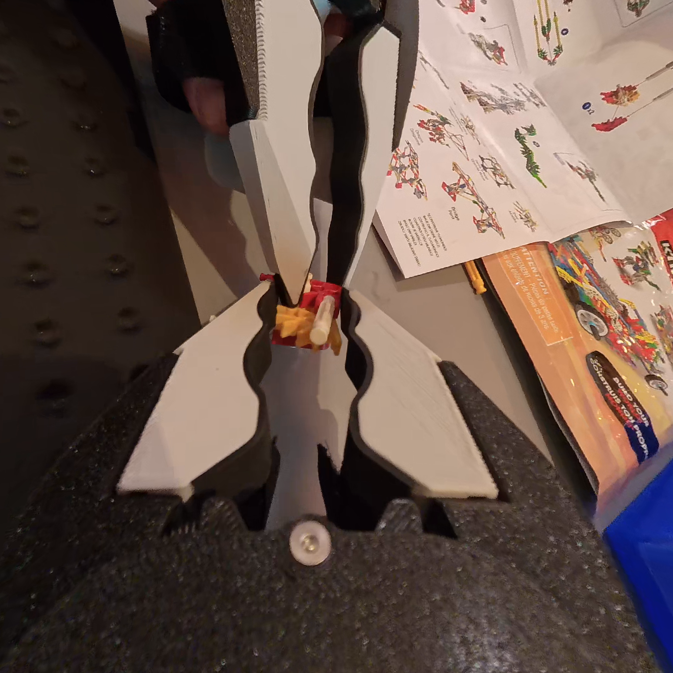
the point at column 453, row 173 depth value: 235 mm.
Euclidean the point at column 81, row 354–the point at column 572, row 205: 331 mm.
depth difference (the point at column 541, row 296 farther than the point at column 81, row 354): 121 mm.
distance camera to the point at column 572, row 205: 278 mm.
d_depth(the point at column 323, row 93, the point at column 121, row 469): 74 mm.
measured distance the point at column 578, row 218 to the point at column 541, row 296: 95 mm.
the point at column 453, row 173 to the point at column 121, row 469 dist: 247 mm.
